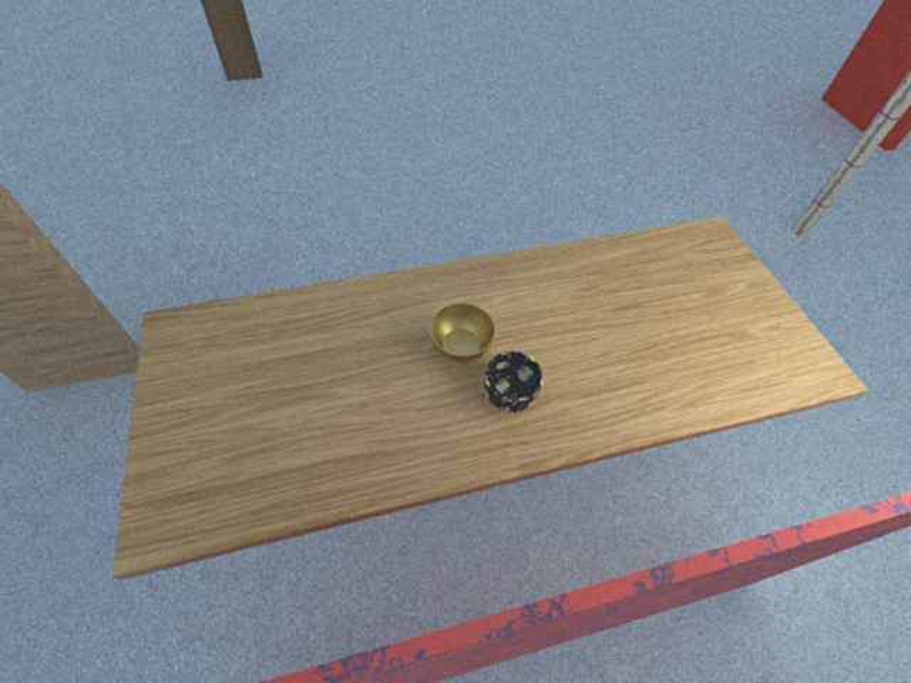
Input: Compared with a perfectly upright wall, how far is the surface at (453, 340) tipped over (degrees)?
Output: 89 deg
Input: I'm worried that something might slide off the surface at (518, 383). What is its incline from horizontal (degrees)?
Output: 0 deg
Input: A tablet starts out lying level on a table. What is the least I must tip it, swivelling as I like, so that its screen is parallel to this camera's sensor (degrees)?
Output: 35 deg
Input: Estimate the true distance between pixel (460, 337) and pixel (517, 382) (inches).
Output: 6.0 inches
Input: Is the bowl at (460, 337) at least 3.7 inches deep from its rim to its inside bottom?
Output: No
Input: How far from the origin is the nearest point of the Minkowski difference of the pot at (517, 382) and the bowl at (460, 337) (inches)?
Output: 0.9 inches
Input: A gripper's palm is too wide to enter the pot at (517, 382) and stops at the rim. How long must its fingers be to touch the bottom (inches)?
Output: 2.0 inches
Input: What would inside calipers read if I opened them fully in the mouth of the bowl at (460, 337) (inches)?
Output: 5.0 inches
